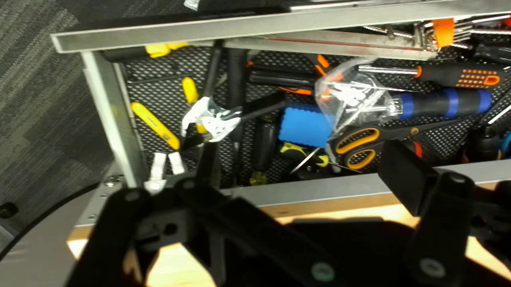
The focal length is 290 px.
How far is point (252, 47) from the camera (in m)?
0.340
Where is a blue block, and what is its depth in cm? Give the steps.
Pixel: (306, 125)
Edge pixels: (279, 119), (331, 130)
Apparent size = √((331 − 279)² + (130 − 119)²) = 53 px
Real size ≈ 7.2 cm
Distance = focal length × real size ÷ apparent size = 290 × 7.2 ÷ 53 = 39.4 cm
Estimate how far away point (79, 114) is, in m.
1.215
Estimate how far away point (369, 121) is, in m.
0.420
